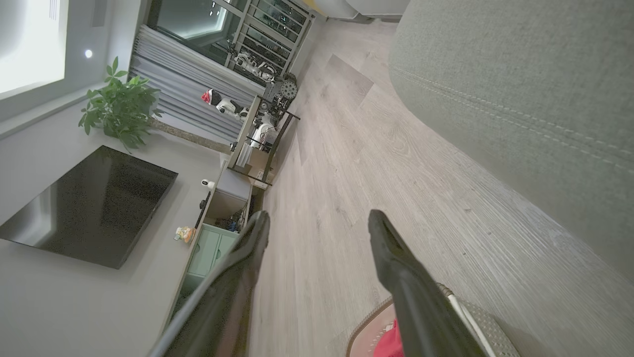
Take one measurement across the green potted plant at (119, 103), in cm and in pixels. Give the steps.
True size ~ 85.0 cm
Edges: (90, 89), (151, 120)
Apparent size = sqrt((151 - 90)**2 + (120 - 89)**2) = 68 px
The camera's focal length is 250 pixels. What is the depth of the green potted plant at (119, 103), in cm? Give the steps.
Depth = focal length * true size / apparent size = 250 * 85.0 / 68 = 312.5 cm
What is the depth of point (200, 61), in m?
3.51
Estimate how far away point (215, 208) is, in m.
2.46
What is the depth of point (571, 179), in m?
0.18
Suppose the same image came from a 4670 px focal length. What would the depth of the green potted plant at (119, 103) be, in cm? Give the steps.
Depth = focal length * true size / apparent size = 4670 * 85.0 / 68 = 5837.5 cm
